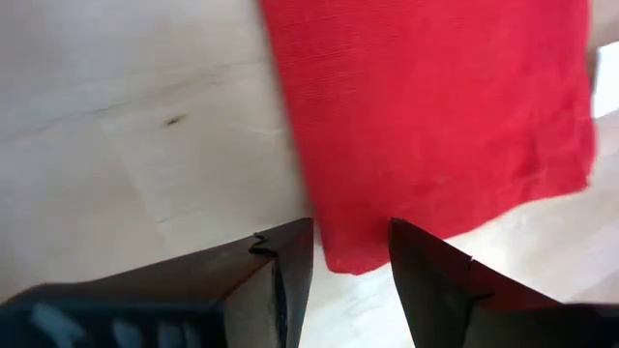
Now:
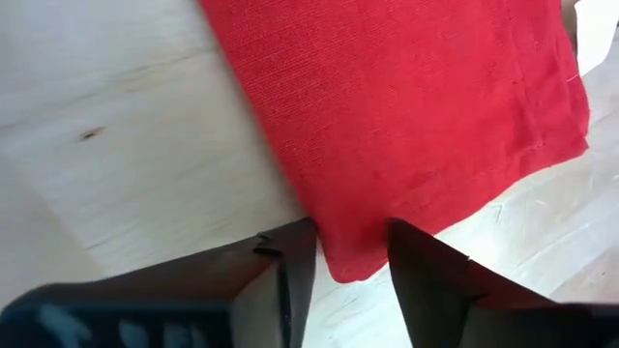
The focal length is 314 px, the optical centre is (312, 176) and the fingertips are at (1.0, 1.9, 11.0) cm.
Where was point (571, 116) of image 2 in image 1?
[578, 152]
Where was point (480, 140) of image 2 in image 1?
[490, 160]
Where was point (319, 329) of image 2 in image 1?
[343, 317]
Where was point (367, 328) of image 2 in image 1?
[384, 320]
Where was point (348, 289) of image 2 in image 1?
[371, 283]
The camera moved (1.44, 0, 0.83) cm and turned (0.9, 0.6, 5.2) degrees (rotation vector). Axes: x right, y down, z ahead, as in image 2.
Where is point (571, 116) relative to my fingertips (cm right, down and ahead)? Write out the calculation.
Same point in image 1: (578, 152)
Lens distortion: too large to triangulate
Depth by eye ≈ 14.8 cm
Right of the camera ≈ 12.4 cm
Down from the camera ≈ -2.9 cm
From the fingertips = (right, down, depth) - fingertips = (12.4, -2.9, 14.8) - (1.0, 1.9, 11.0) = (11.4, -4.8, 3.8) cm
Would closing now pinch that exact spot? no
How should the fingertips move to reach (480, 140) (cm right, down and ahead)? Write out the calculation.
Same point in image 1: (490, 160)
Lens distortion: small
Corrected for the turn = (490, 160) rotated by (-0.9, -0.6, -5.2) degrees = (484, 149)
Shift in y = 149 - 140 = 9 px, too small to triangulate
Depth by eye ≈ 12.8 cm
Right of the camera = (x - centre x) × depth / focal length = (480 - 312) × 12.8 / 314 = 6.8 cm
Down from the camera = (y - centre y) × depth / focal length = (140 - 176) × 12.8 / 314 = -1.5 cm
From the fingertips = (right, down, depth) - fingertips = (6.8, -1.5, 12.8) - (1.0, 1.9, 11.0) = (5.8, -3.4, 1.8) cm
Would closing now pinch that exact spot? no
